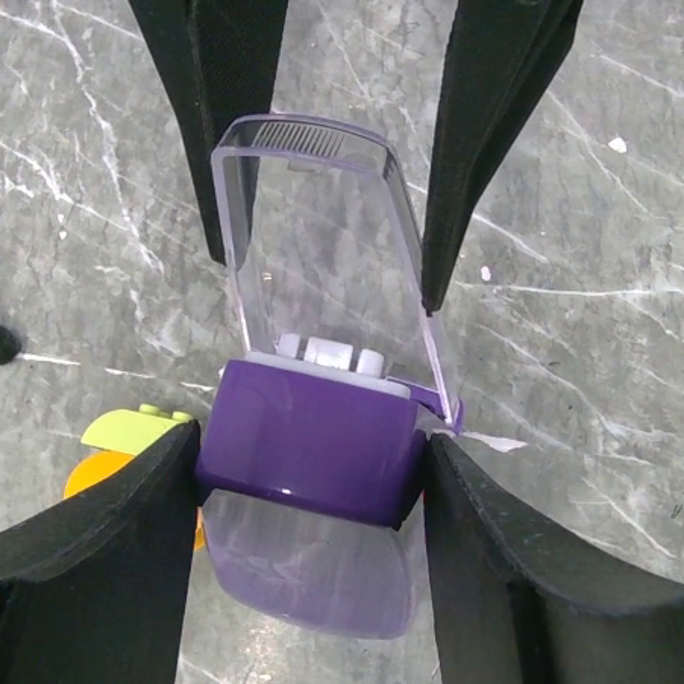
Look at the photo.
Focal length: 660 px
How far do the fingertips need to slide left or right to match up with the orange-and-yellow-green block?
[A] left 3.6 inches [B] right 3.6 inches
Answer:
[A]
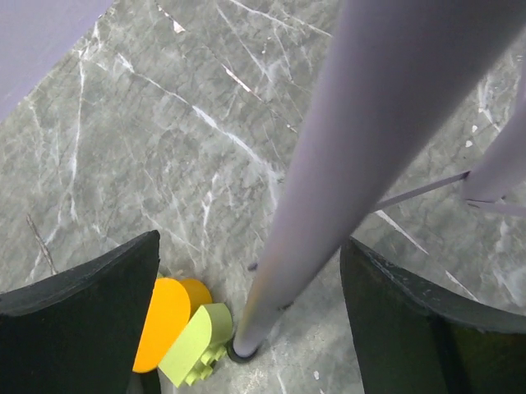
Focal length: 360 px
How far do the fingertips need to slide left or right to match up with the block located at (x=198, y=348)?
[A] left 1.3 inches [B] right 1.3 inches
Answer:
[A]
